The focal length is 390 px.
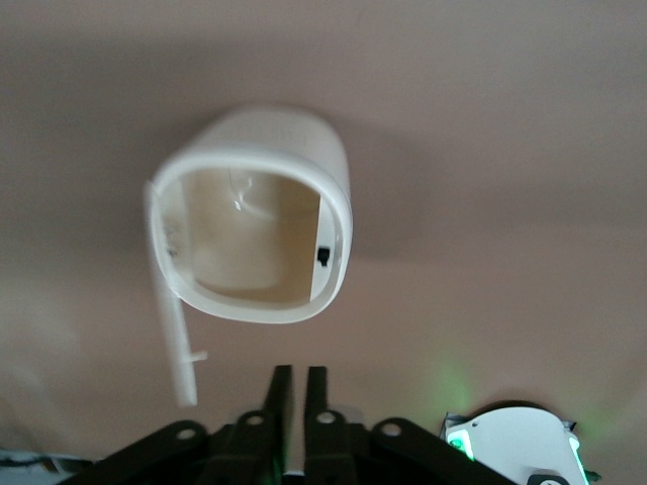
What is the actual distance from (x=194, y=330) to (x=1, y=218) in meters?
0.240

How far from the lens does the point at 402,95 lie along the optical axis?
320 mm

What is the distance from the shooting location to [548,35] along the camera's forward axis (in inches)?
11.42

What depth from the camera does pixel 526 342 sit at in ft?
1.548

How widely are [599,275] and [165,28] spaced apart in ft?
1.559

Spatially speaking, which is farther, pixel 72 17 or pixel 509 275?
pixel 509 275

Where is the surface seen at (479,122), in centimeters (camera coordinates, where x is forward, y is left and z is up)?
(32.9, -12.9, 10.2)

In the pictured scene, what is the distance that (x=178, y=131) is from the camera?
1.138 feet

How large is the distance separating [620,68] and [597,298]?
24.7 cm

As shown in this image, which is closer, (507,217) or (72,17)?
(72,17)

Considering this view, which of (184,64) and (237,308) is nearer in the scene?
(237,308)

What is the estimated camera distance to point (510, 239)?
39.2 cm

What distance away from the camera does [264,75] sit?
31.7cm

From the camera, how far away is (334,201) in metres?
0.229

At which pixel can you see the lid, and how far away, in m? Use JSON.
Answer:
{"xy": [169, 308], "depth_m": 0.472}

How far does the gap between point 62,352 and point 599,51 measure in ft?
2.265

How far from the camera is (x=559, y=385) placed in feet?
1.684

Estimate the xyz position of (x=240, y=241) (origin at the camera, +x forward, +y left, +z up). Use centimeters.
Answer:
(35.1, 7.9, 0.1)
